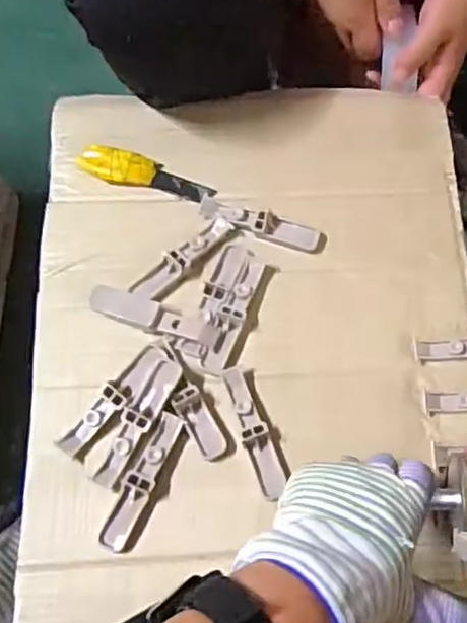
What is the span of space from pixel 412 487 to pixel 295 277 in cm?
19.7

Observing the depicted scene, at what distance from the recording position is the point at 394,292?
0.481m

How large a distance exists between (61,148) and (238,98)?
0.162m

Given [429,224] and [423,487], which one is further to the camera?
[429,224]

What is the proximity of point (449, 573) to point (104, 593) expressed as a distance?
234 millimetres

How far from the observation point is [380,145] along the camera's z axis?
21.28 inches

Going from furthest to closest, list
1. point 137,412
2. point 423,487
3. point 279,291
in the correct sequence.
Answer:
point 279,291 → point 137,412 → point 423,487

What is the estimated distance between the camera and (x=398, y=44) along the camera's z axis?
580 mm

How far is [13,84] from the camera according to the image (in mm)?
1493

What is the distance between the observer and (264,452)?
0.434 meters

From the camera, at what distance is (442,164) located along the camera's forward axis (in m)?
0.524

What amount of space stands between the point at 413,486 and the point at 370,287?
0.176 m

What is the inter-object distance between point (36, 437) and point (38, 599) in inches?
4.28

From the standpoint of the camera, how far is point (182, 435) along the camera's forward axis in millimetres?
442

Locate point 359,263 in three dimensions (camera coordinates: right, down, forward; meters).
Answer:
(0.104, -0.038, 0.494)

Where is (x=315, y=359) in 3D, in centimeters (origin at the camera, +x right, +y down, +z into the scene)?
(6.5, 3.8, 47.2)

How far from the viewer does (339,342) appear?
1.561 ft

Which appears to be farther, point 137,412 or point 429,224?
point 429,224

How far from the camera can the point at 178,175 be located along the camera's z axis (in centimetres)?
53.4

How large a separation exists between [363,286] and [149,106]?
0.246 meters

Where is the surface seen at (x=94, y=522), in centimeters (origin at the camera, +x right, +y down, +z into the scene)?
(-9.4, 14.6, 42.5)

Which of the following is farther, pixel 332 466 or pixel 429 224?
pixel 429 224

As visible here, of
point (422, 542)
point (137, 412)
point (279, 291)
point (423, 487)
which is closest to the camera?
point (423, 487)
